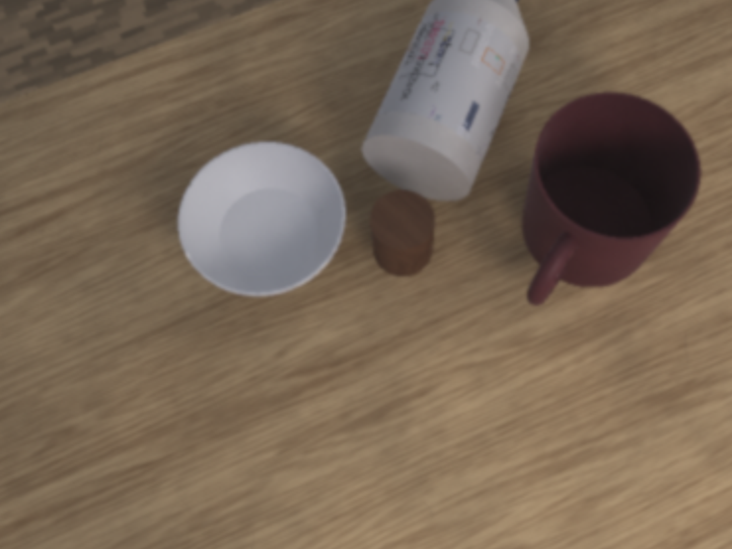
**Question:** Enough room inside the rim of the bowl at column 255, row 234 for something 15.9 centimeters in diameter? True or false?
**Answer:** False

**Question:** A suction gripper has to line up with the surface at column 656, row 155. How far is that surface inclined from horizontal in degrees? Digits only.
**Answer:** 88

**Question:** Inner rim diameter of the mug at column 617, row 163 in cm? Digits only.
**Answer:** 7.7

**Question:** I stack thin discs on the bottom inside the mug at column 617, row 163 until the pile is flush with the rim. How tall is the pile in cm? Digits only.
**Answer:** 7.3

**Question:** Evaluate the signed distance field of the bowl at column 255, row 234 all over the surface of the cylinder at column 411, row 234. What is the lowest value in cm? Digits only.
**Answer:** 1.4

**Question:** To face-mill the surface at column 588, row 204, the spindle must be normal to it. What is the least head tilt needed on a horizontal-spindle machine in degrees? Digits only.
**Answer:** 90

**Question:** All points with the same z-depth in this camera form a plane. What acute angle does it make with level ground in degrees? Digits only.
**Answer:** 20

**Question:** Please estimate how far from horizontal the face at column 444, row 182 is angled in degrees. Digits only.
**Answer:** 90

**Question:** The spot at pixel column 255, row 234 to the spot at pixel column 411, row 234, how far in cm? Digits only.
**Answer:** 9.6

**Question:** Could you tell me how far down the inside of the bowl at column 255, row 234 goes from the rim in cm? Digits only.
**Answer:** 2.4

